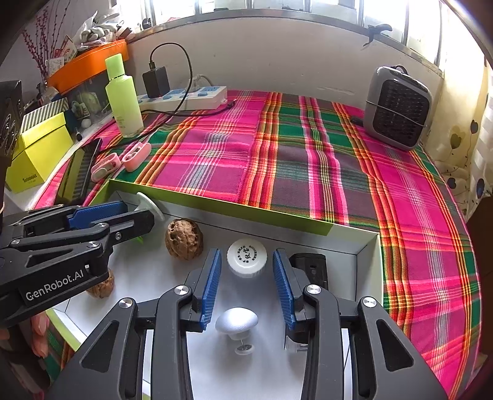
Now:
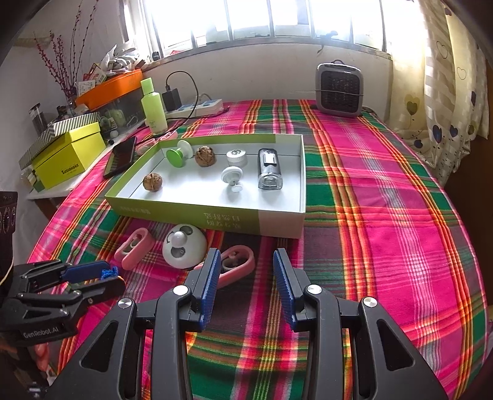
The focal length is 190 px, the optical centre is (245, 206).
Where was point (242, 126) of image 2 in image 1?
[257, 149]
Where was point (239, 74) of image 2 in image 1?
[253, 54]
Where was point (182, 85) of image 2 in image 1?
[174, 61]
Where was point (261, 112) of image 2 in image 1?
[283, 118]
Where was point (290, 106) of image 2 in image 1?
[323, 113]
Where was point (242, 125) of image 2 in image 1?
[256, 146]
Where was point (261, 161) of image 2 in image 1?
hidden
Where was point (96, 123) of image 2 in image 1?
[61, 114]
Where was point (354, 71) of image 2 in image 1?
[423, 91]
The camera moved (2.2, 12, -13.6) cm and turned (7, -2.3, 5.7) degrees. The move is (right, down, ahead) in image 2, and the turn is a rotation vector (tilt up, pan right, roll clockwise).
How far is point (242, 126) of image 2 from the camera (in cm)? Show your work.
Same point in image 1: (257, 149)
Lens distortion: too large to triangulate
Estimated depth ≈ 36.1 cm
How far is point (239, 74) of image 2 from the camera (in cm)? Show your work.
Same point in image 1: (253, 54)
Lens distortion: too large to triangulate
Estimated depth ≈ 54.4 cm
